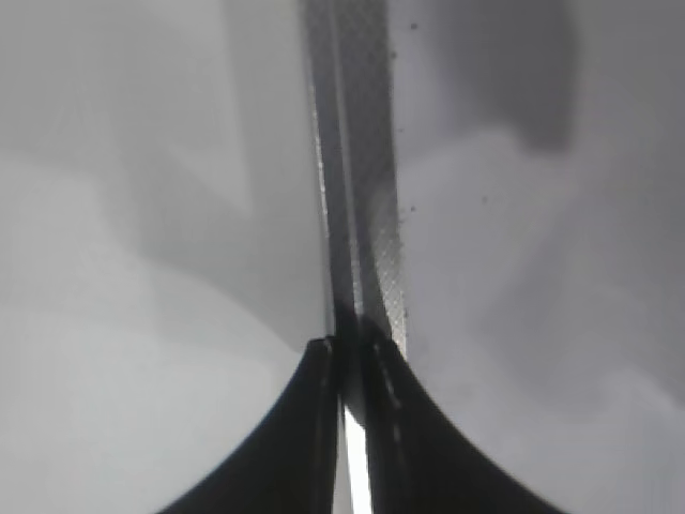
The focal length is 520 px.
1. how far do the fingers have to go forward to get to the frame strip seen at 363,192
31 mm
